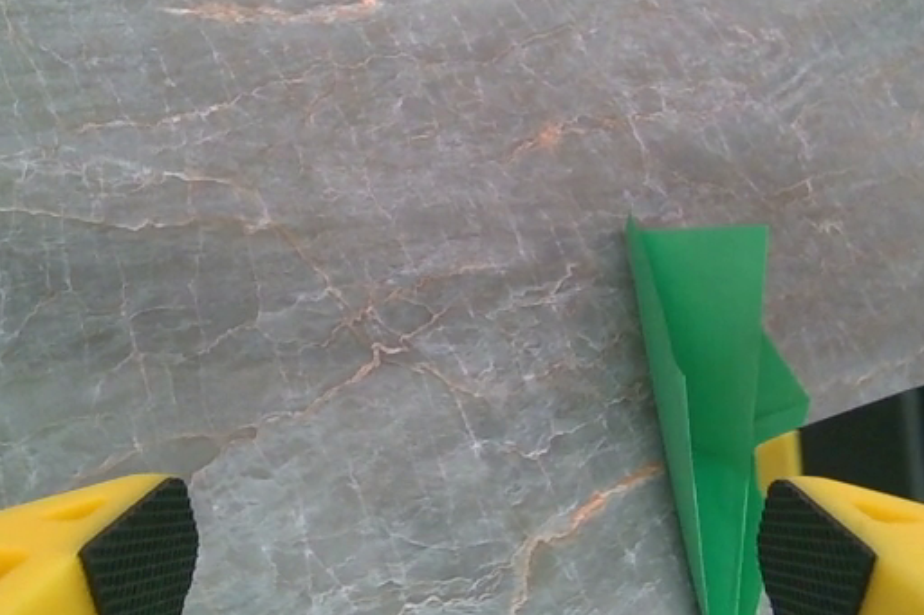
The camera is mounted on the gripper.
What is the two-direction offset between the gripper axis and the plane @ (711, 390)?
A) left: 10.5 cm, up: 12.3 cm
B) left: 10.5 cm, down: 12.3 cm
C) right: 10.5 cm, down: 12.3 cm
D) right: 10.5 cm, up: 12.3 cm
C) right: 10.5 cm, down: 12.3 cm

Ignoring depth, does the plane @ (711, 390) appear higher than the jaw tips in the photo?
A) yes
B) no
A) yes

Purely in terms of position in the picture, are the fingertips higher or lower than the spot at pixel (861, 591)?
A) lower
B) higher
B) higher

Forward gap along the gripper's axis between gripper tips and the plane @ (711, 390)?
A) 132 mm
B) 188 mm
B) 188 mm

